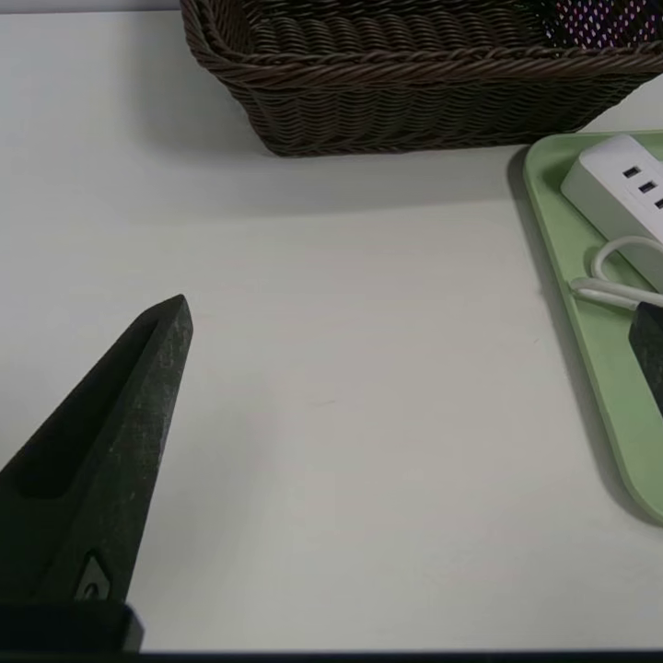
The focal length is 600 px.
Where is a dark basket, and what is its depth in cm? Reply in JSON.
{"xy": [353, 75], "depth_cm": 30.0}
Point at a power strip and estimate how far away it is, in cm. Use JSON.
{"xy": [623, 190], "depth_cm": 36.1}
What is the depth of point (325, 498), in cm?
29.5
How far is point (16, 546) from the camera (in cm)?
6.7
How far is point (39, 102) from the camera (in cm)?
40.5
